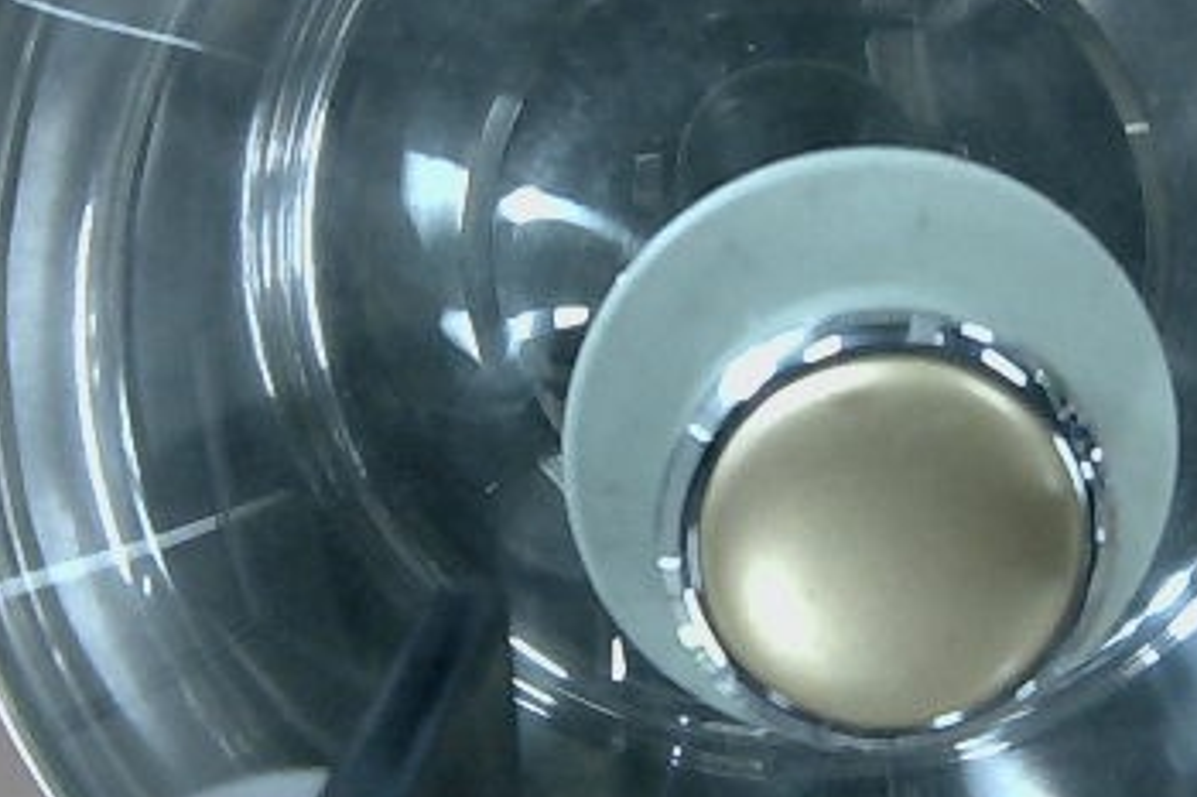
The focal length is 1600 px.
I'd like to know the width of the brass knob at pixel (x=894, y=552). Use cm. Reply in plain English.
Looks like 3.9 centimeters.
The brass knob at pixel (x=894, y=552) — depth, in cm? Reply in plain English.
15.4 centimeters from the camera.
